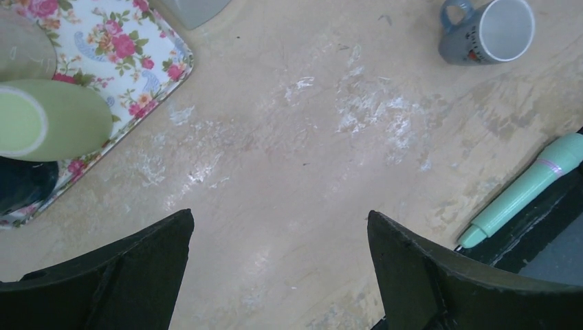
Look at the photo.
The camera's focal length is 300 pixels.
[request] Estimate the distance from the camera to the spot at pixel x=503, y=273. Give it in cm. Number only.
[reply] 7.4
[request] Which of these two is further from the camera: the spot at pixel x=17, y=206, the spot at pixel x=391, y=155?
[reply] spot at pixel x=391, y=155
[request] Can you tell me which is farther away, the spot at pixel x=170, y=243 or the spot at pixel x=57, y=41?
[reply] spot at pixel x=57, y=41
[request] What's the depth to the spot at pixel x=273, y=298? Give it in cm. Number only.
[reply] 42.0
